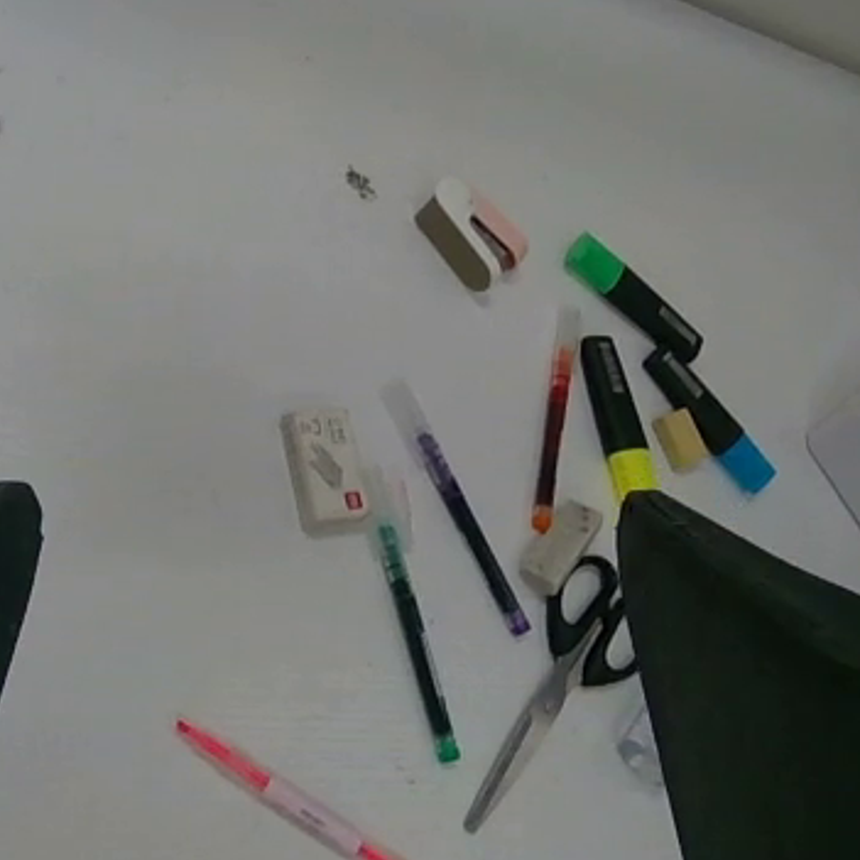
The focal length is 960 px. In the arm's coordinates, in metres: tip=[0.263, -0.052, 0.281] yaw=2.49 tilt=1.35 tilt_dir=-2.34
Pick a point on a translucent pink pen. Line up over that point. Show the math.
Translucent pink pen: pixel (322, 822)
Going straight down, the gripper lands at: (34, 702)
Offset right in the image ~ 0.122 m
Offset up in the image ~ -0.041 m
Image right, in the arm's axes = (cos(yaw), sin(yaw)) = (cos(2.49), sin(2.49)) = (-0.795, 0.606)
Image up, in the arm's axes = (-sin(yaw), cos(yaw)) = (-0.606, -0.795)
Move = offset right * image right + offset up * image up = 0.122 * (-0.795, 0.606) + (-0.041) * (-0.606, -0.795) = (-0.072, 0.107) m
Target = tip + move = (0.263, -0.052) + (-0.072, 0.107) = (0.191, 0.055) m
Distance to move = sqrt((-0.072)**2 + 0.107**2) = 0.129 m
Already lined up (within 0.02 m)? 0.129 >= 0.02, so no
